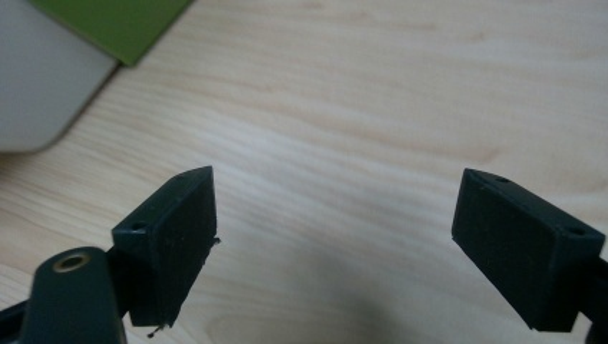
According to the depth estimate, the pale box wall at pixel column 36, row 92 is 6.1 inches from the camera.
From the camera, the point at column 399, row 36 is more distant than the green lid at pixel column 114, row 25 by 1.3 inches.
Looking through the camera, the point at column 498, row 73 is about 7.6 inches away.
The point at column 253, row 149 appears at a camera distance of 6.7 inches.
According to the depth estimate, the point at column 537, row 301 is 2.6 inches from the camera.
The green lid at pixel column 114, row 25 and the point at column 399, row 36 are 7.1 inches apart.
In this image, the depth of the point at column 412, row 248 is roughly 5.5 inches.
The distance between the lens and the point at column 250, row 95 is 7.5 inches.
